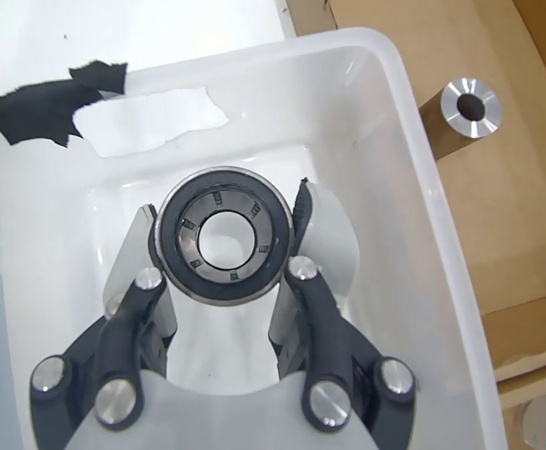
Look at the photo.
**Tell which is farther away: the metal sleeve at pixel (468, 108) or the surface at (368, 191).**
the metal sleeve at pixel (468, 108)

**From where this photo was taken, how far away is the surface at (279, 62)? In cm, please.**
11.9 centimetres

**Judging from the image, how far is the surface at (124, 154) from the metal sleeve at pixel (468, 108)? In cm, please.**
21.2 centimetres

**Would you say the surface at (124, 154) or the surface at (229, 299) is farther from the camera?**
the surface at (124, 154)

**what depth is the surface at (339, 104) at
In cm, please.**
15.4 centimetres

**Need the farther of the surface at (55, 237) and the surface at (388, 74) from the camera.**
the surface at (55, 237)

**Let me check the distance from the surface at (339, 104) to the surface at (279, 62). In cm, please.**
4.9 centimetres

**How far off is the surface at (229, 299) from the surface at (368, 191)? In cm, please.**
9.2 centimetres

